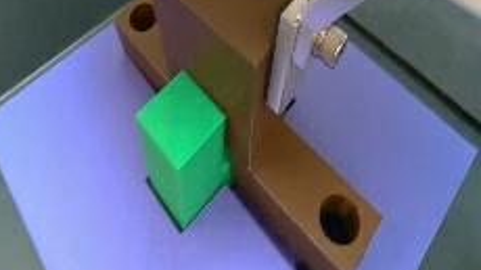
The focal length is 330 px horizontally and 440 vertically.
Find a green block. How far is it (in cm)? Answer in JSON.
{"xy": [182, 130], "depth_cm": 14.9}
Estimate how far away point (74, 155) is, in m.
0.201
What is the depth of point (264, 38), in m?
0.120
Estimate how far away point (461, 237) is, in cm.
23.9
